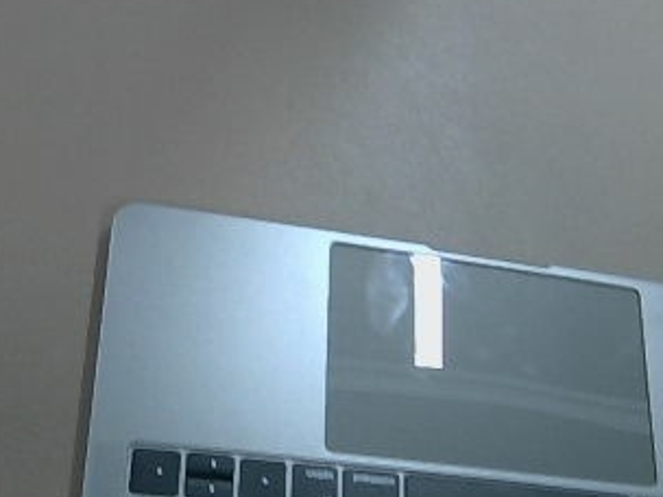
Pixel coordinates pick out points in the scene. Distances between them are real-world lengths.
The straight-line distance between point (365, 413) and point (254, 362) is 0.05 m.
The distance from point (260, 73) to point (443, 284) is 0.12 m.
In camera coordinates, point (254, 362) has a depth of 0.37 m.
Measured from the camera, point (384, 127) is 0.45 m away.
